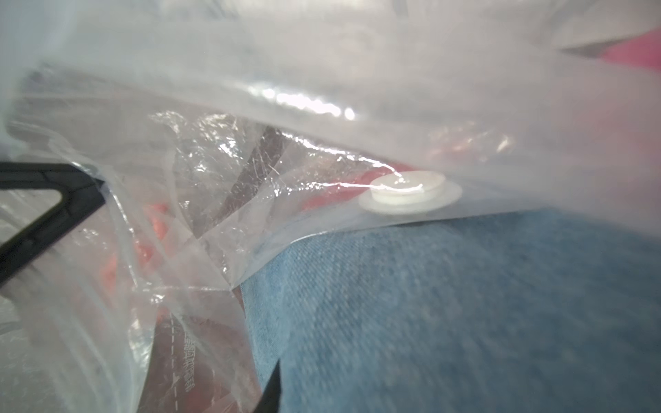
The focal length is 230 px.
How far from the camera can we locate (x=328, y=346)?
68mm

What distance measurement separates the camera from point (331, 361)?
0.07 m

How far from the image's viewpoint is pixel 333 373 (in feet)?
0.20

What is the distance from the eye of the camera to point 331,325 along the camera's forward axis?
7.3 centimetres

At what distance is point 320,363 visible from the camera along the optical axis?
2.59 inches

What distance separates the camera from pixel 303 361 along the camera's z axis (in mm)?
68

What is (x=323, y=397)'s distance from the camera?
0.193 ft

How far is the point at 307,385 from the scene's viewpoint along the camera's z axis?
65mm

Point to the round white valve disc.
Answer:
[409, 195]
